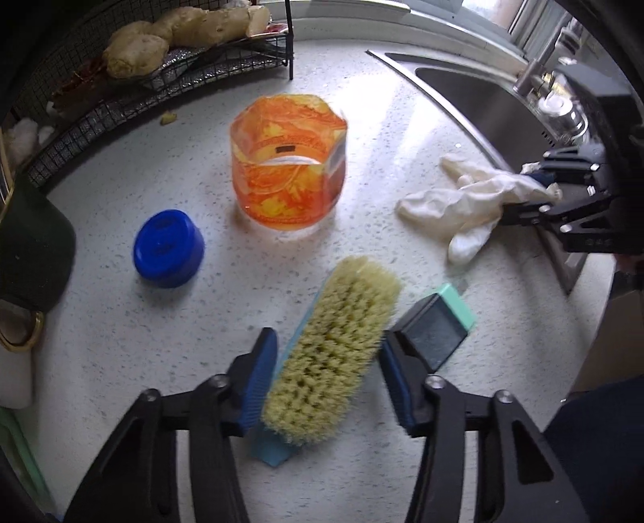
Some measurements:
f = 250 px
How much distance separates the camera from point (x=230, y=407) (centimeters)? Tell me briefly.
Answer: Depth: 6.8 cm.
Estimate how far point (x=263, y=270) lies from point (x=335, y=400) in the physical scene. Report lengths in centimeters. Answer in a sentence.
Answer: It's about 7.4 cm.
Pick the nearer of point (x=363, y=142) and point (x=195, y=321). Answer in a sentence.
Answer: The nearer one is point (x=195, y=321).
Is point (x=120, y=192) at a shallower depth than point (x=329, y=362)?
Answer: no
